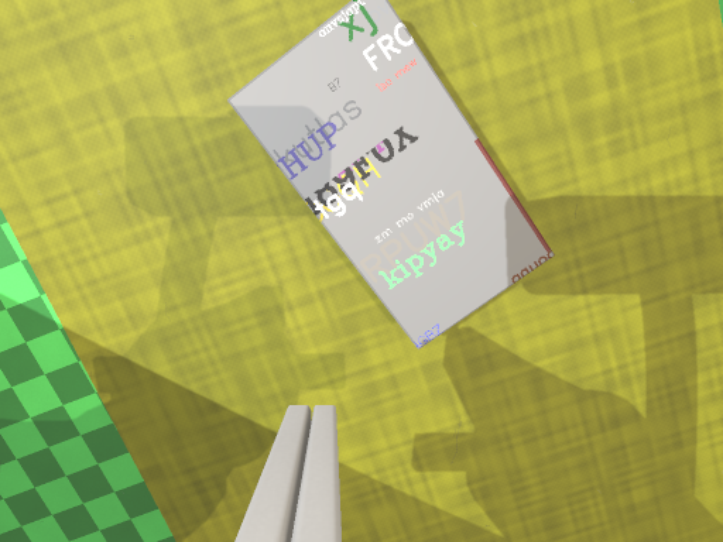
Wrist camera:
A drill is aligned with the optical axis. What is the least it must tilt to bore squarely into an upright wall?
76°

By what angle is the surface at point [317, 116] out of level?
0°

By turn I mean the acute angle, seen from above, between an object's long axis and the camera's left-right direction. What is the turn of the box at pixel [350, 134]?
54°

